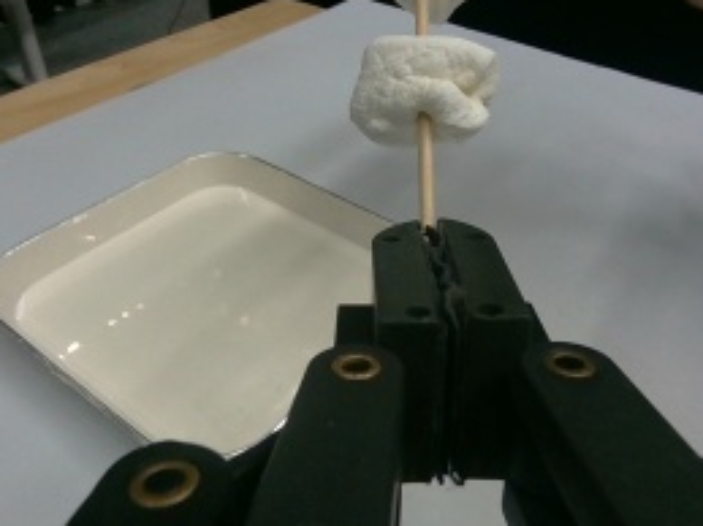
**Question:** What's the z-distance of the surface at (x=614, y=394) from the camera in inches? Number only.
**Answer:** 2.6

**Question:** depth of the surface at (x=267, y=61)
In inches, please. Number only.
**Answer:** 18.2

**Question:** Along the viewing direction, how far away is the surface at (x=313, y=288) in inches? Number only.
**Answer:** 10.9

